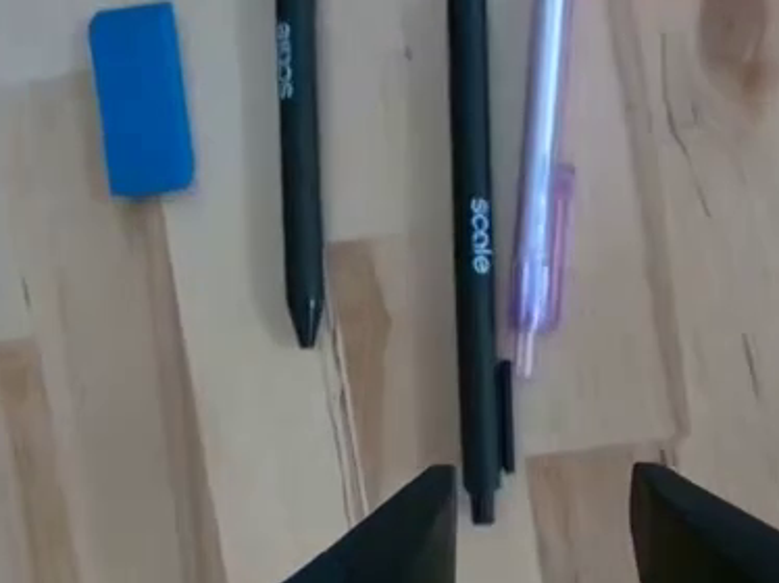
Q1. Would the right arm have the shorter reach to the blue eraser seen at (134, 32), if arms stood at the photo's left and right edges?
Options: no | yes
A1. no

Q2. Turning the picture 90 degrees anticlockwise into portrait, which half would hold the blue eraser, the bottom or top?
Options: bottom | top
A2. bottom

